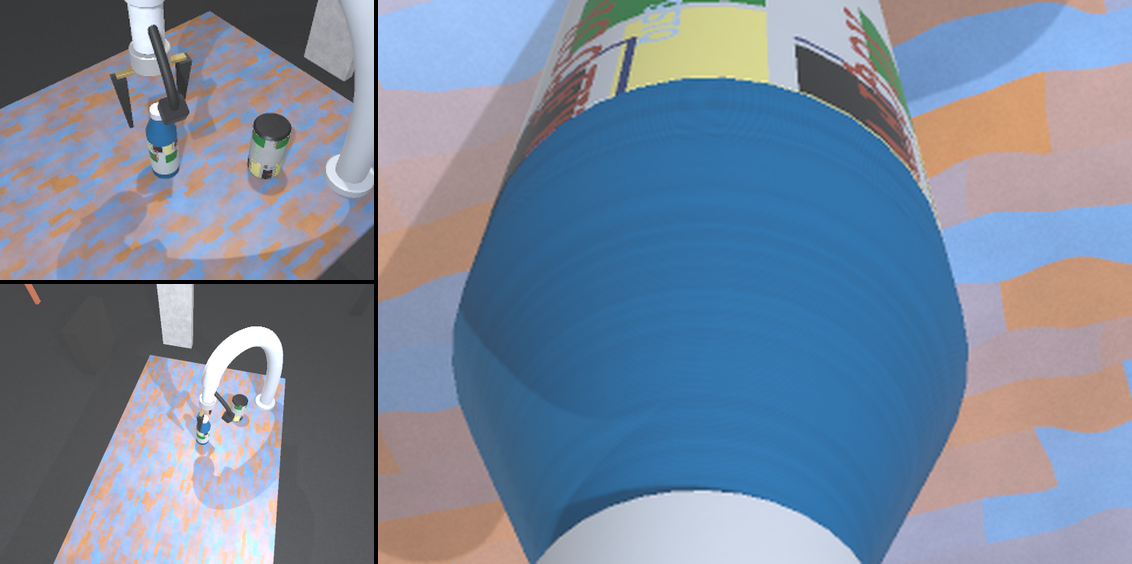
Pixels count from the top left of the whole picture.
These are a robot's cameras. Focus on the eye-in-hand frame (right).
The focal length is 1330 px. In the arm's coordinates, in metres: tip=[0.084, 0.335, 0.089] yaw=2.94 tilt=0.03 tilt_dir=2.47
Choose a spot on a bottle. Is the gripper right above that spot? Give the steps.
Bottle: at (710, 351)
Spot straight below the gripper: (773, 247)
Gap right in the picture ≈ -0.006 m
Gap up in the picture ≈ 0.011 m, ignoring height (the point only appears below the landing spot because of the viewpoint)
Picture right, in the arm's axes = (cos(yaw), sin(yaw)) = (cos(2.94), sin(2.94)) = (-0.980, 0.200)
Picture up, in the arm's axes = (-sin(yaw), cos(yaw)) = (-0.200, -0.980)
Move = gap right * picture right + gap up * picture up = -0.006 * (-0.980, 0.200) + 0.011 * (-0.200, -0.980) = (0.004, -0.012) m
Target = tip + move = (0.084, 0.335) + (0.004, -0.012) = (0.088, 0.323) m
Length of the move = sqrt(0.004^2 + (-0.012)^2) = 0.013 m
Lined up (within 0.02 m)? 0.013 < 0.02, so yes
